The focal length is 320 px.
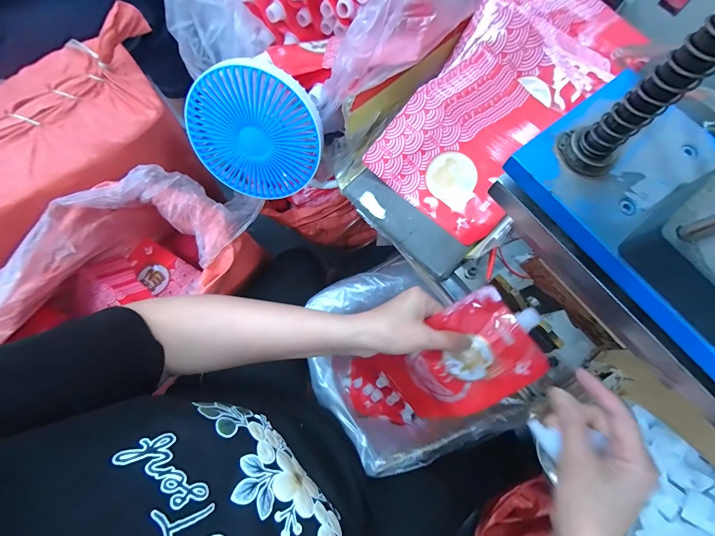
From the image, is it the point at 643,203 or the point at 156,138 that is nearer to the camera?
the point at 643,203

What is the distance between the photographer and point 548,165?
0.200 m

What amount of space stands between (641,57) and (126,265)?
0.795 meters

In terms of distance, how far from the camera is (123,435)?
7.36 inches

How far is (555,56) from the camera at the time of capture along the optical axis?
1.308ft

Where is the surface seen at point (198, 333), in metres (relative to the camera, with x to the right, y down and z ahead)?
(-0.143, 0.059, 0.289)

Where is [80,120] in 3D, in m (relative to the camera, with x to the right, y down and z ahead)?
(-0.388, -0.207, 0.450)

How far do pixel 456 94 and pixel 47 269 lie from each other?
58.5 cm

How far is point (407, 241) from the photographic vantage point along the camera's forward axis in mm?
406

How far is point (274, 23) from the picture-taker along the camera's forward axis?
47.5 centimetres

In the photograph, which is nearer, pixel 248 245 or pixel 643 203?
pixel 643 203

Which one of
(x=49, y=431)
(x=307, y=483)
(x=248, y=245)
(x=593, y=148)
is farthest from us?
(x=248, y=245)

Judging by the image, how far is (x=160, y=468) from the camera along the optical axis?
0.188 meters

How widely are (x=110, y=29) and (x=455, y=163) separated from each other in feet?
1.600

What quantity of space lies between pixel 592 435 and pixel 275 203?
62.5 cm

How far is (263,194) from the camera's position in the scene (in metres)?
0.458

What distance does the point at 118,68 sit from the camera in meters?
0.473

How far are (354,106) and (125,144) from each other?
0.326 meters

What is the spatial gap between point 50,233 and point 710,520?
0.808 metres

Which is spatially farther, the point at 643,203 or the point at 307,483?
the point at 307,483

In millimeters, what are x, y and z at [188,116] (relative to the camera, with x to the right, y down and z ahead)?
(-208, -185, 395)

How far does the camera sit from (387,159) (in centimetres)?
41.4

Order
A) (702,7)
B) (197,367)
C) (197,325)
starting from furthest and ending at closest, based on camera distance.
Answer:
(702,7)
(197,367)
(197,325)
